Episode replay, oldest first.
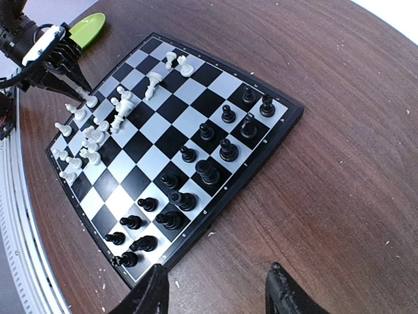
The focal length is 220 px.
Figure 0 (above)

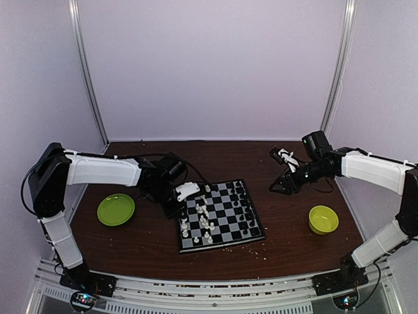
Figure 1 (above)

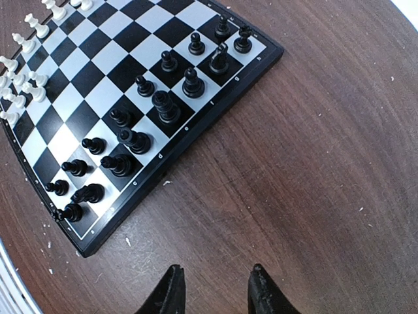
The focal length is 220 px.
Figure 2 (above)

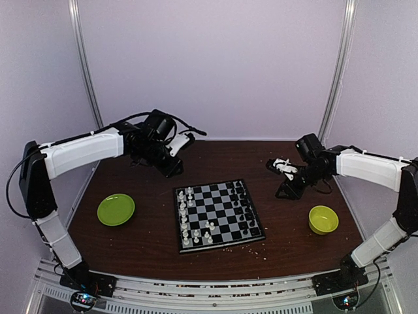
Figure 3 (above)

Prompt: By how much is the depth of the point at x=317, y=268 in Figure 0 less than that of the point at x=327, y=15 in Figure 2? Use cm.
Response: 3.2

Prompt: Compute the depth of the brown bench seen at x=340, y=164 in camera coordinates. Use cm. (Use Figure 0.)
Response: 21.7

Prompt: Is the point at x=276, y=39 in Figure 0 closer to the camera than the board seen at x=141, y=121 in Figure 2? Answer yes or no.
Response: no

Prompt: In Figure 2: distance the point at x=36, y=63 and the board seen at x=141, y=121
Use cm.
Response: 17.8

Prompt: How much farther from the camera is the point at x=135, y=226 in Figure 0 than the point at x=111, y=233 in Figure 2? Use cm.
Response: 3.6

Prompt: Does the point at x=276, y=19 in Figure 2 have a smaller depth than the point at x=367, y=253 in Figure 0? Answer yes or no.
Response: no

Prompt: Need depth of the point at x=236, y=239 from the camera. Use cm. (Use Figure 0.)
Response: 21.6

